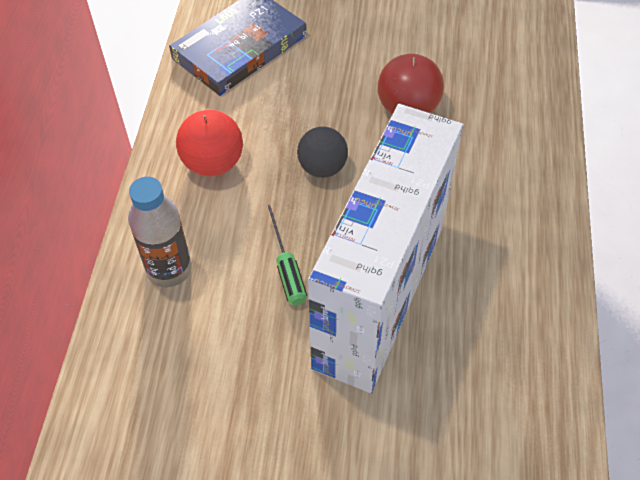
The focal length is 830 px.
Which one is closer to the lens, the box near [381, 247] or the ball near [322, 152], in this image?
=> The box
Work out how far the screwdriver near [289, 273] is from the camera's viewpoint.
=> Approximately 840 mm
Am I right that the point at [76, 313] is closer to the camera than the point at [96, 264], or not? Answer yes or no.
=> No
